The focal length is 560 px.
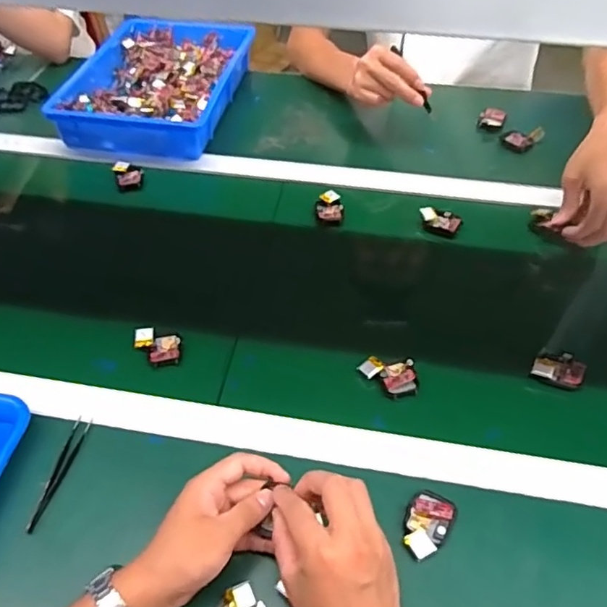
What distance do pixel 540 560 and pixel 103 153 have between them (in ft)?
2.483

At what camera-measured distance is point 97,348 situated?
601mm

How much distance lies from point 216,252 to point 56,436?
2.572 ft

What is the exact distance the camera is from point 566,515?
0.498m

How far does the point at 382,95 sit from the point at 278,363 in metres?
0.442

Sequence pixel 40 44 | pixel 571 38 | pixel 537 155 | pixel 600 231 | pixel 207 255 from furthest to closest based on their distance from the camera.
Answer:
pixel 207 255
pixel 40 44
pixel 537 155
pixel 600 231
pixel 571 38

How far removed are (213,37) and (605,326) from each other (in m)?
0.803

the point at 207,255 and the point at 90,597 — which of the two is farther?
the point at 207,255

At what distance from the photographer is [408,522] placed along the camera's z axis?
47.3 centimetres

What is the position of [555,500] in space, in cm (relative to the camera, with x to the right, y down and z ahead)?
(22.3, 17.6, 50.0)

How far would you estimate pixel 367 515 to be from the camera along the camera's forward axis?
0.386 meters

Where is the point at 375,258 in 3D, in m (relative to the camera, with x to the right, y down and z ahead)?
(0.149, -0.090, 1.209)

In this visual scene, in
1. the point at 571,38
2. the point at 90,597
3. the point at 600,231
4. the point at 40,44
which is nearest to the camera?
the point at 571,38

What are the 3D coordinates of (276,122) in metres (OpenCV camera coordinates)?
(-0.045, -0.282, 0.916)

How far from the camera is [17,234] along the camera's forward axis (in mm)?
1306

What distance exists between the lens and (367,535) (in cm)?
37.5

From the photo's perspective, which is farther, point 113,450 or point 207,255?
point 207,255

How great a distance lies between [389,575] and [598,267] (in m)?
0.667

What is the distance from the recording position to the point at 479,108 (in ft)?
3.062

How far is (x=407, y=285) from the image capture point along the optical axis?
1324 mm

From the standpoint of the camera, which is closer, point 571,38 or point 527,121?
point 571,38

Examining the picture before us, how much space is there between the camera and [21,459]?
48.4 centimetres

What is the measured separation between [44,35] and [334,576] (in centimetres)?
100.4
